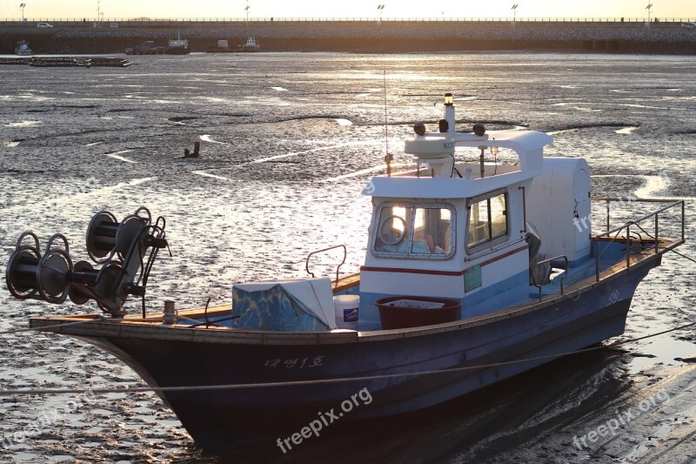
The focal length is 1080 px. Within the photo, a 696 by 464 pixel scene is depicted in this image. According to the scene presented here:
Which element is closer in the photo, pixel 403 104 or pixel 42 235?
pixel 42 235

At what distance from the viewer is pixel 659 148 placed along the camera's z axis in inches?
1467

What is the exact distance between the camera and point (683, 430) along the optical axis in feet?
40.4

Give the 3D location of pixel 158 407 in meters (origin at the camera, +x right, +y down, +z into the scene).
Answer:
(-2.33, 2.17, 13.27)

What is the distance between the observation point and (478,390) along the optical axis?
13.5 meters

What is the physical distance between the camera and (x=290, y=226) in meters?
23.6

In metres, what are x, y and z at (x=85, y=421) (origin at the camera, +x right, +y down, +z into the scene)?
(-3.09, 2.24, 12.70)

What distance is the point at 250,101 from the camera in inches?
2467

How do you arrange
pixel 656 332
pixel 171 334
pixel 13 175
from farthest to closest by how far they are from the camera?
pixel 13 175, pixel 656 332, pixel 171 334

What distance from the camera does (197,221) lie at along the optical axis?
24266 mm

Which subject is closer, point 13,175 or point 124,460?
point 124,460

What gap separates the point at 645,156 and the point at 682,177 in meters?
5.07

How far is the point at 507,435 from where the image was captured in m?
12.4

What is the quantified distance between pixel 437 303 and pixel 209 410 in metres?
3.11

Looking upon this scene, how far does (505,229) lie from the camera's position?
547 inches

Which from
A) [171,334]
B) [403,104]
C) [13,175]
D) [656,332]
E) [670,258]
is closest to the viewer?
[171,334]

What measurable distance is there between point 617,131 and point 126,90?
40.5 metres

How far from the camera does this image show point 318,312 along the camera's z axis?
12.1m

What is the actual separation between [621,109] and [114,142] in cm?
2641

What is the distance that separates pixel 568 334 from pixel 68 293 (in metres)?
7.19

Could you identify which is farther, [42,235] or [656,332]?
[42,235]

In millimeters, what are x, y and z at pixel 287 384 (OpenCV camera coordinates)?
(-638, 1607, 11367)

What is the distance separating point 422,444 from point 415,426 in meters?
0.49
